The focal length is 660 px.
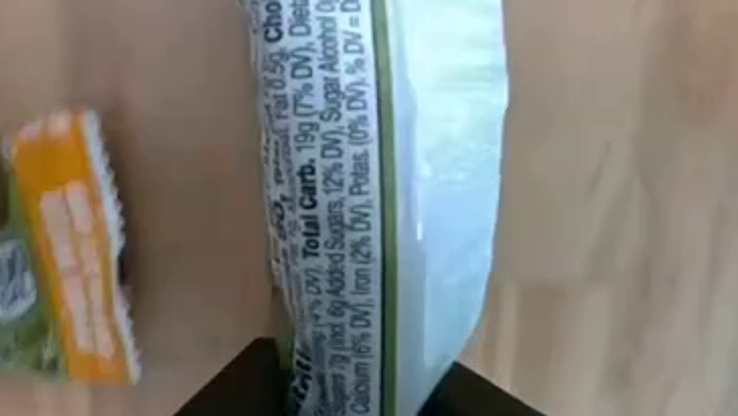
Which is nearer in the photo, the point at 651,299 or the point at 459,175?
the point at 459,175

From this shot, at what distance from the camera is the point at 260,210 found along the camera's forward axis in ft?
0.343

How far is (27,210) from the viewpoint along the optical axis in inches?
3.41

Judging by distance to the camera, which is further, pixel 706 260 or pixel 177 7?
pixel 706 260

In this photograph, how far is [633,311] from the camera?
0.118 meters

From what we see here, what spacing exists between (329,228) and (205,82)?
0.127 ft

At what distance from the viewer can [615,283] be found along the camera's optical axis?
0.382 feet

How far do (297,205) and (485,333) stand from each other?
2.13 inches

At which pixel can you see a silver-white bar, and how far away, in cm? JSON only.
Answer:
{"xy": [365, 147], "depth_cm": 7.2}

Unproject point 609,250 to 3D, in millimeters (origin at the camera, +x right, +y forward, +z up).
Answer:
(39, 115, -7)

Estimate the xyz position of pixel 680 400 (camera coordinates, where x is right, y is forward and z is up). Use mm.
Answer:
(54, 123, -34)

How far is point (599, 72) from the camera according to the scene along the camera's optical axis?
0.355 ft

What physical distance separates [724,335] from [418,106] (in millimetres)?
81

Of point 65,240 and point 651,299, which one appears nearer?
point 65,240

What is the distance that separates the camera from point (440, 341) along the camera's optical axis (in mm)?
82

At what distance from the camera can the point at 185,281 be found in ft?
0.345

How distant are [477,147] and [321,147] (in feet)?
0.060

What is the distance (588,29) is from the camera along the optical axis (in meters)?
0.107
